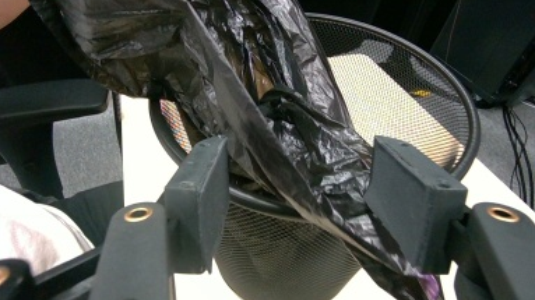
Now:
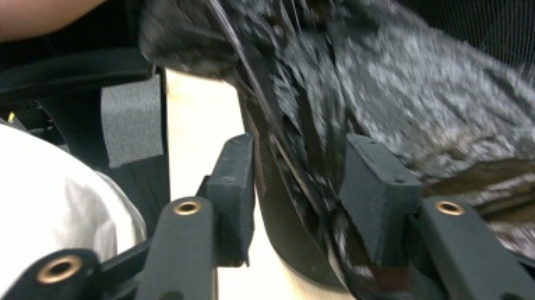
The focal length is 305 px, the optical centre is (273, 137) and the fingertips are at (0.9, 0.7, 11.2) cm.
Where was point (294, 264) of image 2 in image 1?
[244, 295]
